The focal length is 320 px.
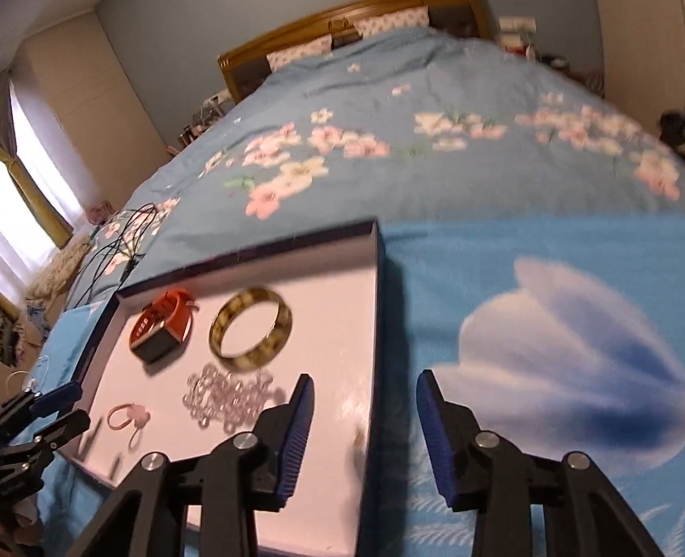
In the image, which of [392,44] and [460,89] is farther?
[392,44]

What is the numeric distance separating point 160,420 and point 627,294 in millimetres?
316

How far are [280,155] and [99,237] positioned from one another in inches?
34.82

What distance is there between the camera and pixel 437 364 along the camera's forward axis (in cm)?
14.8

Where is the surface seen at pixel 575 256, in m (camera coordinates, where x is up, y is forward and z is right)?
(0.017, 0.159, 0.145)

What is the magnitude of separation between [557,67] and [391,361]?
7.246 ft

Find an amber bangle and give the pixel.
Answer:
(250,329)

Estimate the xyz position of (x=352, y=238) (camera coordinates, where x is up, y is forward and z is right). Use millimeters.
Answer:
(26, 207, 6)

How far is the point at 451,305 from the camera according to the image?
0.552 feet

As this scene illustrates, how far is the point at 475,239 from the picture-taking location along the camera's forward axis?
0.633 ft

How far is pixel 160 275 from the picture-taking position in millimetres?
264

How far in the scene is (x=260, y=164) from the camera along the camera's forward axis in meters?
0.555

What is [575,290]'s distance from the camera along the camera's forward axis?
14.4cm

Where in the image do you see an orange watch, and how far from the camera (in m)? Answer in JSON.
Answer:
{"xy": [163, 326], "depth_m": 0.214}

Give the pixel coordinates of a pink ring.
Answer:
(127, 416)

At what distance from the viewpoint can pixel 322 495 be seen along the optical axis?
12.1cm

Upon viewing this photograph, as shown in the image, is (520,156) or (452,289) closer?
(452,289)

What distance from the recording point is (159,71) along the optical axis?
189.2cm

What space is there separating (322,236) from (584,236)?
18.1cm

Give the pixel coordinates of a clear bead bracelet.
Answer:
(225,401)

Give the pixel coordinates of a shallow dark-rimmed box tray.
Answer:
[372,306]

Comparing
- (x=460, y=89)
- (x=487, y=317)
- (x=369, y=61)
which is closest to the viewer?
(x=487, y=317)
